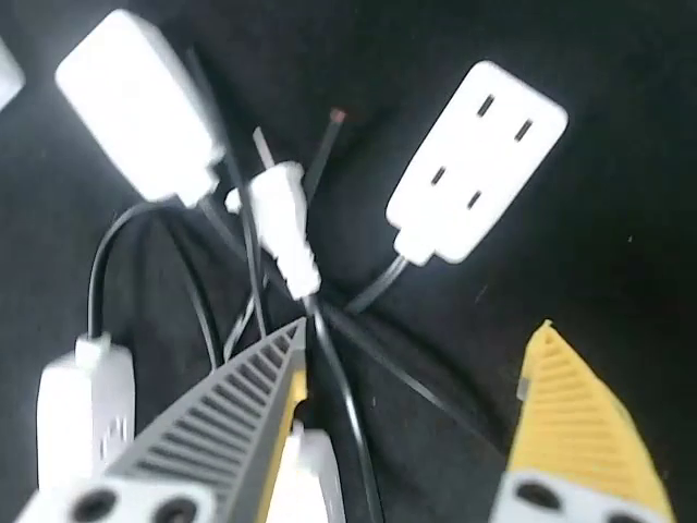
Question: Work out how far the larger white block seen at [135, 104] is from the camera's viewpoint.
Answer: 14.5 cm

Question: Work out how far the loose white two-prong plug seen at [277, 218] is from the camera's viewpoint.
Answer: 15.0 cm

Question: Work out how far point [559, 312] is from the camera's viewpoint.
Answer: 15.9 cm

